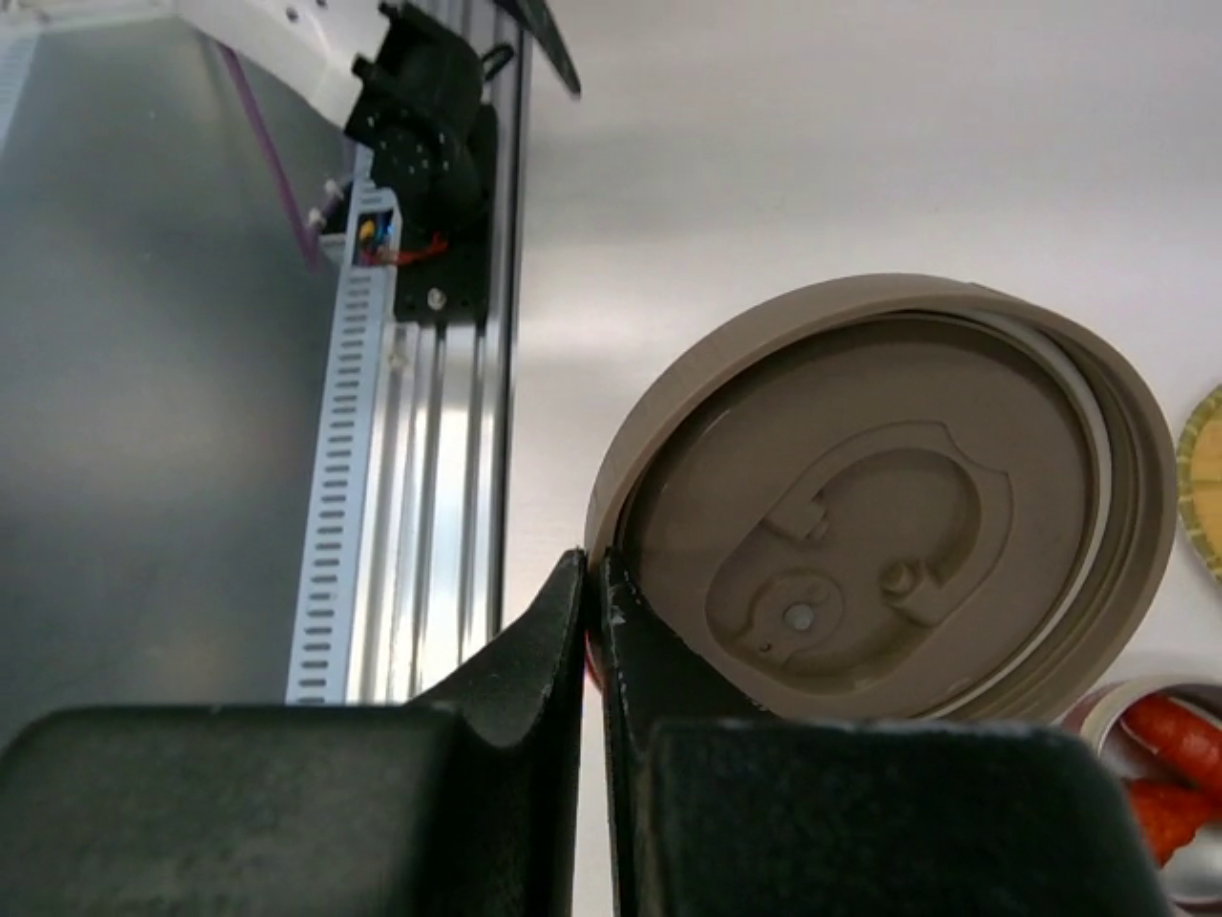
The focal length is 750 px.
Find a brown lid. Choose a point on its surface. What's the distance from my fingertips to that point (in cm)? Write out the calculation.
Where the fingertips would meet: at (592, 566), depth ≈ 14.9 cm
Brown lid: at (881, 495), depth ≈ 15.6 cm
Forward = object depth - fingertip depth = 15.6 - 14.9 = 0.7 cm
Right of the fingertips ≈ 6.0 cm
Down from the fingertips ≈ -1.4 cm
Total distance = sqrt(forward^2 + right^2 + down^2) = sqrt(0.7^2 + 6.0^2 + (-1.4)^2) = 6.2 cm
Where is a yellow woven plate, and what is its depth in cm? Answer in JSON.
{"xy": [1198, 457], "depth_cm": 42.9}
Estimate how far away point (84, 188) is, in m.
0.627
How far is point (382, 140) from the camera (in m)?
0.464
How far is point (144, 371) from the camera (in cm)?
55.7
